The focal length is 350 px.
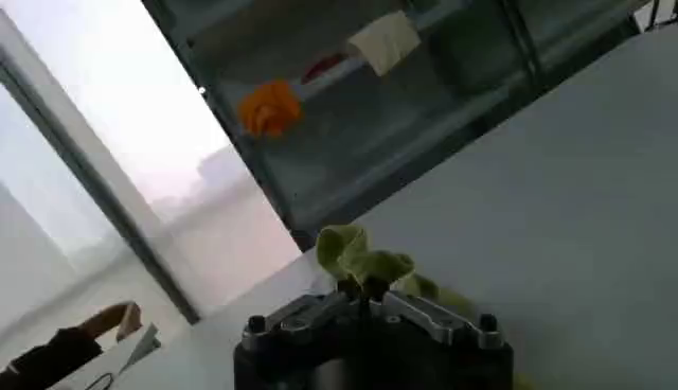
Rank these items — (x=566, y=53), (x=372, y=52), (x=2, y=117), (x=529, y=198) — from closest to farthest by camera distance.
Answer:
1. (x=529, y=198)
2. (x=372, y=52)
3. (x=566, y=53)
4. (x=2, y=117)

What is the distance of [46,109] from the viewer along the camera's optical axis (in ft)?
4.951

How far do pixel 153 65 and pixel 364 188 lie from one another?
3.708 ft

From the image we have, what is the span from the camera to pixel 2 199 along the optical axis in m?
1.550

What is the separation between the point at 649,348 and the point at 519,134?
0.449m

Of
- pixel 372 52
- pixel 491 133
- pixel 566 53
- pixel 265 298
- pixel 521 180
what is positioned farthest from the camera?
pixel 566 53

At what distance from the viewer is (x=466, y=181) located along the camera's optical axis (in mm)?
518

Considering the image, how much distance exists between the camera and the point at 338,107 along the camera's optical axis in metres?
1.504

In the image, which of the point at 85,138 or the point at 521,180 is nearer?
the point at 521,180

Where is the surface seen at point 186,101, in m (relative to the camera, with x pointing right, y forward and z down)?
(-0.696, 1.581, -0.446)

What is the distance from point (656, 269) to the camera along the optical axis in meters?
0.219

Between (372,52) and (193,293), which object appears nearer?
(372,52)

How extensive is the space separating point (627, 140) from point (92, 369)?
0.967 m

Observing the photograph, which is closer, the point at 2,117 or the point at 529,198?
the point at 529,198

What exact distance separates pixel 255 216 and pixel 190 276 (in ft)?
1.444

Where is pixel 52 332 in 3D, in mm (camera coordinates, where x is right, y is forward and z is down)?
(-1389, 1674, 641)

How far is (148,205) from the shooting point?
1640mm

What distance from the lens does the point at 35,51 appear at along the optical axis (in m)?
1.467

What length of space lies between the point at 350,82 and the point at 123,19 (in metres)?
1.013

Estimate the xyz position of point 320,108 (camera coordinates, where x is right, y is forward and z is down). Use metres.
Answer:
(-0.084, 1.489, -0.386)

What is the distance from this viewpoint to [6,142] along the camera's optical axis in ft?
4.977

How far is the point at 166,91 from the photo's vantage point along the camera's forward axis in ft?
5.129

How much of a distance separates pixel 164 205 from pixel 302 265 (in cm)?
132.0
